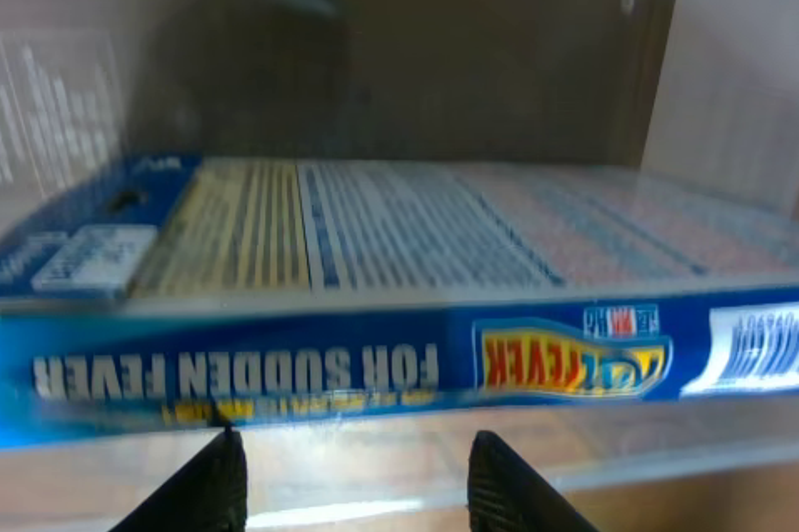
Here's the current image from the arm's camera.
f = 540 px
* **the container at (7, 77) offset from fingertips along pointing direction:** 9.2 centimeters.
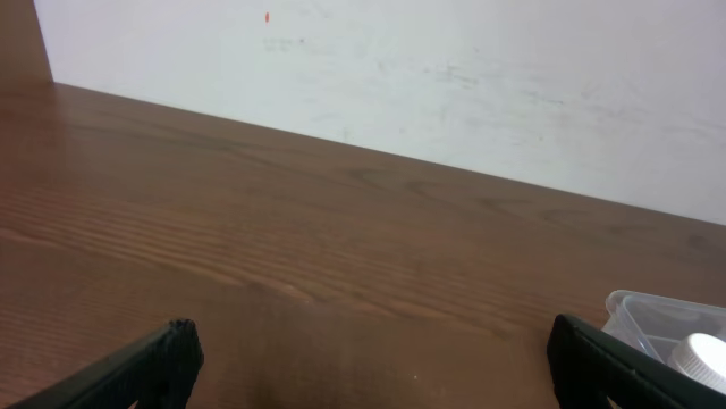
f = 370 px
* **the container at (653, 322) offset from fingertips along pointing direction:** 12.2 centimeters.
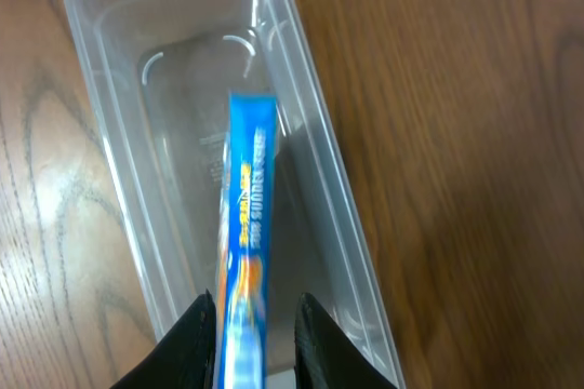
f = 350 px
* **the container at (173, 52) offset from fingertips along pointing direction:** 25.5 centimeters.
